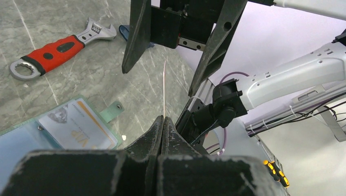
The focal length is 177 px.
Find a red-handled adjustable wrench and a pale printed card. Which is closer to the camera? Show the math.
Red-handled adjustable wrench: pixel (53, 50), depth ≈ 28.0 cm
Pale printed card: pixel (75, 130), depth ≈ 24.3 cm
Compare the depths: 24.3 < 28.0
Closer to the camera: pale printed card
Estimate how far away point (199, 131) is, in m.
0.458
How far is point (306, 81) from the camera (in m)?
0.330
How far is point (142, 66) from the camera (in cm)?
45.6
